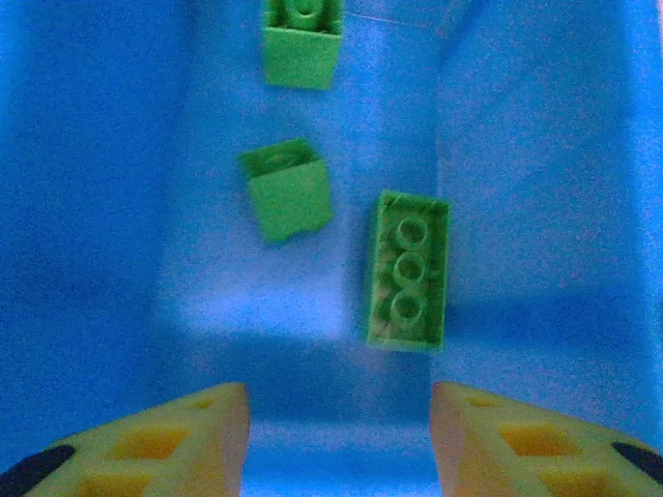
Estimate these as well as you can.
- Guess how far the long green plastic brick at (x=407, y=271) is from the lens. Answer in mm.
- roughly 172 millimetres
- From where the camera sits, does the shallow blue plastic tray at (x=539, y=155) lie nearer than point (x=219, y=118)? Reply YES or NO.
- YES
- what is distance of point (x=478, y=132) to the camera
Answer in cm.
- roughly 16.0 centimetres
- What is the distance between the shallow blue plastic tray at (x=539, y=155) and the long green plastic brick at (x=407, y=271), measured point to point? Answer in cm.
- roughly 7.0 centimetres
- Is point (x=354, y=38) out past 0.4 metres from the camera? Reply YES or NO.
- NO
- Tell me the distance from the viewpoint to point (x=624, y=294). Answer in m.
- roughly 0.089 metres
